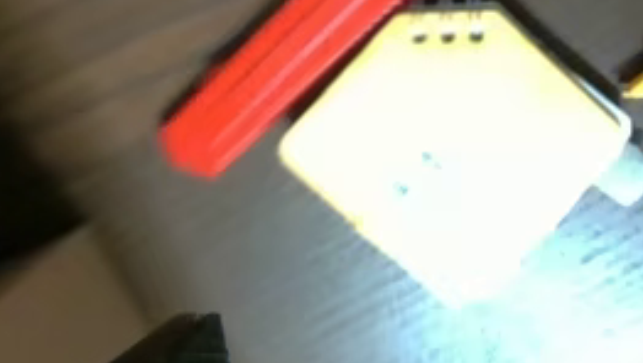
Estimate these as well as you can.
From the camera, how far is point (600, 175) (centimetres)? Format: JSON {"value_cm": 24.3}
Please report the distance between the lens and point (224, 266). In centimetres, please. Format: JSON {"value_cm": 29.0}
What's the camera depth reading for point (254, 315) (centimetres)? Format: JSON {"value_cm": 29.4}
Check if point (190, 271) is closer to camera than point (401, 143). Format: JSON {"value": false}
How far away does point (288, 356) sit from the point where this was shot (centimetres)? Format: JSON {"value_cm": 29.7}
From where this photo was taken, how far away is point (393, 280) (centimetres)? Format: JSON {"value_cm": 28.1}
